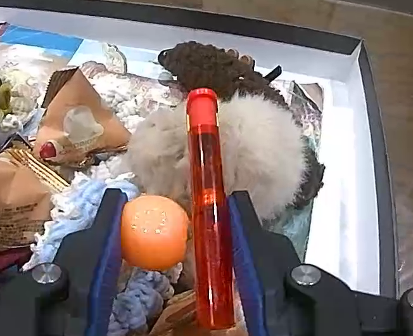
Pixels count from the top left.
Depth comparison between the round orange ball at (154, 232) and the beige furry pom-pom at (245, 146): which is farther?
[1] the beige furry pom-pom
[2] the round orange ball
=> [1] the beige furry pom-pom
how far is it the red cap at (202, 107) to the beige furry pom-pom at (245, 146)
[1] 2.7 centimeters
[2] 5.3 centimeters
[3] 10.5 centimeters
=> [1] 2.7 centimeters
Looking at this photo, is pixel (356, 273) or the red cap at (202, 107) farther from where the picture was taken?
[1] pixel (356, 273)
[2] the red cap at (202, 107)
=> [1] pixel (356, 273)
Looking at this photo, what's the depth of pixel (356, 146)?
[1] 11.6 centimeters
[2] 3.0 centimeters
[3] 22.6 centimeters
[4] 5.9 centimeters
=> [3] 22.6 centimeters
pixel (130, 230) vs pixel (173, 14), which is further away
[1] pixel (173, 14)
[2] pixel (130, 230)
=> [1] pixel (173, 14)
